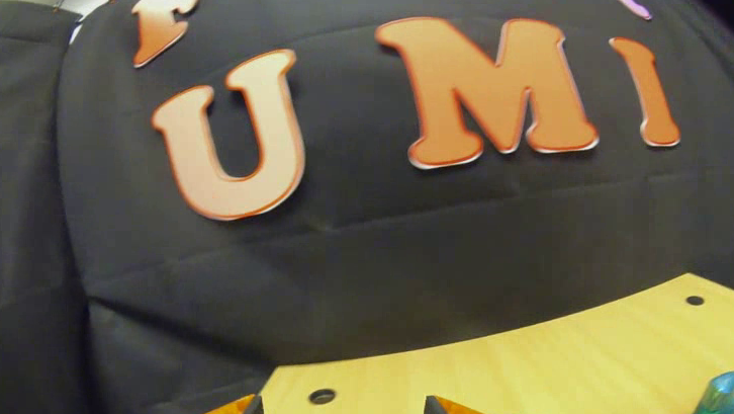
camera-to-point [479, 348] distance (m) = 0.583
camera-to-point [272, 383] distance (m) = 0.582
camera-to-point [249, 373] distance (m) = 0.633
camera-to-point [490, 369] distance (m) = 0.497
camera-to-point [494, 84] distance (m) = 0.519
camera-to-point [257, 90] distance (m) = 0.527
